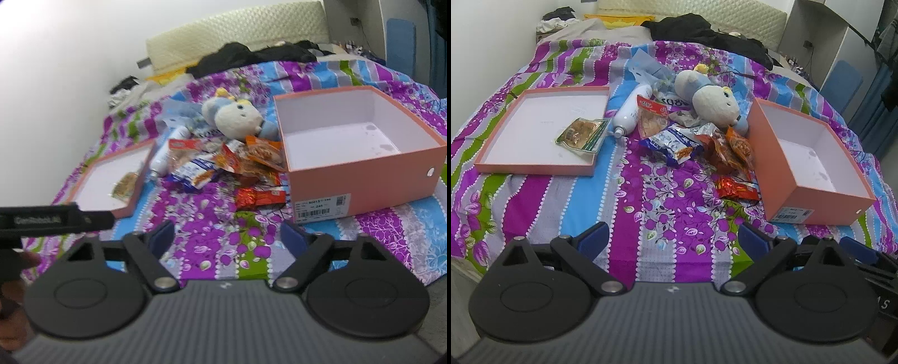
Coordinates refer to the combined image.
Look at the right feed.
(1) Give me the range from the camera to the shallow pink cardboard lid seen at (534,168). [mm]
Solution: 361 mm
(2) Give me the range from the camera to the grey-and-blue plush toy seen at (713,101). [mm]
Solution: 512 mm
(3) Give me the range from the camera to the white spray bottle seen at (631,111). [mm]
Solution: 498 mm
